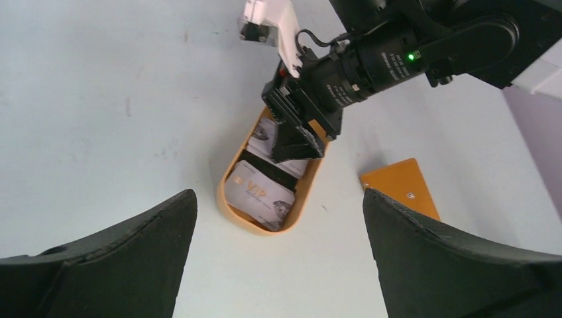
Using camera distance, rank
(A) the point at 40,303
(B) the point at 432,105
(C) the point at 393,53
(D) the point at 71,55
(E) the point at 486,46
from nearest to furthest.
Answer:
(A) the point at 40,303 → (E) the point at 486,46 → (C) the point at 393,53 → (D) the point at 71,55 → (B) the point at 432,105

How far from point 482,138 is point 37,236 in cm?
76.5

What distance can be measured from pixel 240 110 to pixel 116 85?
0.508 ft

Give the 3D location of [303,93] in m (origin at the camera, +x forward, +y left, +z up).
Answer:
(0.271, -0.020, 0.064)

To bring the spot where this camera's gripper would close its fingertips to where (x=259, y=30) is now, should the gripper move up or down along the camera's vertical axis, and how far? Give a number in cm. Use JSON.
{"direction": "up", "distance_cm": 13.2}

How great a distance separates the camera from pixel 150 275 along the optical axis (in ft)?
0.31

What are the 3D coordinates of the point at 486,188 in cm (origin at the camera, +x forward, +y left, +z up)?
(56.2, -40.6, -5.6)

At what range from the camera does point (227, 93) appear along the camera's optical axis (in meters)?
0.40

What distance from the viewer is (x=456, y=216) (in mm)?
502

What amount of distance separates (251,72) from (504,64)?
12.38 inches

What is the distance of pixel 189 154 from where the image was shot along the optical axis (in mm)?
352

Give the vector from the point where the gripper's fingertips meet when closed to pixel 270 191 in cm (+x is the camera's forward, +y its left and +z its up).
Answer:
(21.2, 1.3, -2.2)

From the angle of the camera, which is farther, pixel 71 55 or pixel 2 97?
pixel 71 55

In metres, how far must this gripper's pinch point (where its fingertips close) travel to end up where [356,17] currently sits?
0.17

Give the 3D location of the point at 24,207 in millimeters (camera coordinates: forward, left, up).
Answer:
(271, 248, -45)

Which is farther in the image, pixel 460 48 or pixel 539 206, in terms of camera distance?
pixel 539 206

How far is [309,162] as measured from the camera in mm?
404

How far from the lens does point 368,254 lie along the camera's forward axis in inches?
15.94

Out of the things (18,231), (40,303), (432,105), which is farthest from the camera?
(432,105)

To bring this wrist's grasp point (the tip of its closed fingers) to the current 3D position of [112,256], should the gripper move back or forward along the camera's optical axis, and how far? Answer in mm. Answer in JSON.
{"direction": "back", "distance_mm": 74}

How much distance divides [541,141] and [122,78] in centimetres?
92.2

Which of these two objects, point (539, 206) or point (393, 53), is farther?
point (539, 206)

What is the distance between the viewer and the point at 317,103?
11.21 inches

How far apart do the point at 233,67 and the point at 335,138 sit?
8.07 inches

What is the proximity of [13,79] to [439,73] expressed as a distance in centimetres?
42.4

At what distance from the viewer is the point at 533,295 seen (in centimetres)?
5.2

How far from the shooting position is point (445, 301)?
0.244ft
